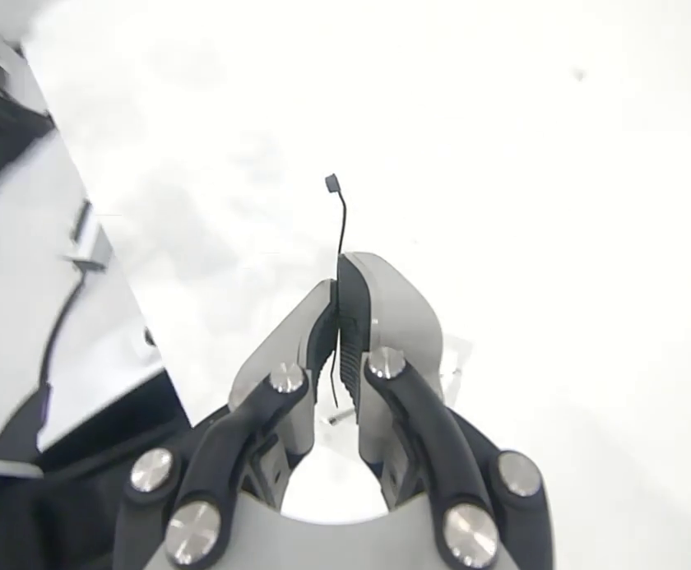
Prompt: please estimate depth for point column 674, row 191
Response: 25 cm.

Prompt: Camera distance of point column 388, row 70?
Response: 33 cm.

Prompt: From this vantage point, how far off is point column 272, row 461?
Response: 8 cm.

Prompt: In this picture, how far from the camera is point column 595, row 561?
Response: 22 cm.

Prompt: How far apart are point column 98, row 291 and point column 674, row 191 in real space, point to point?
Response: 136 cm.

